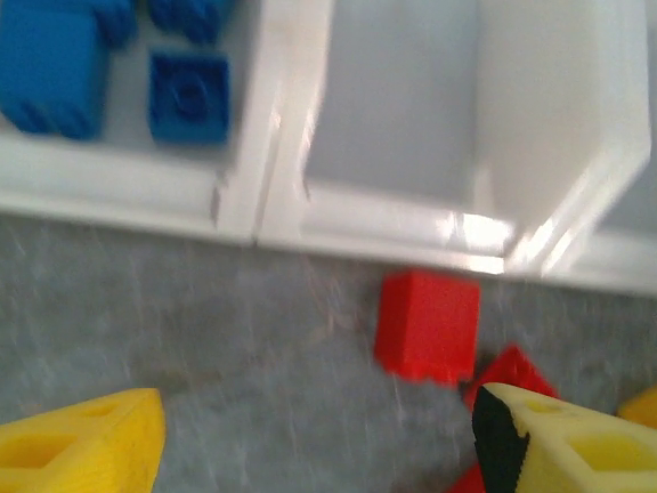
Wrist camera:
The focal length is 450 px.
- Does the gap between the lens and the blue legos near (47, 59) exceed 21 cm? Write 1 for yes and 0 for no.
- 0
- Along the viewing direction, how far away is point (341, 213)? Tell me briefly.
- Approximately 16.8 cm.
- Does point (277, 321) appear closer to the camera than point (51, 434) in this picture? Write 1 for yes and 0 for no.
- 0
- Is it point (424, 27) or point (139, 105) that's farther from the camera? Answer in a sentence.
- Point (424, 27) sits farther back.
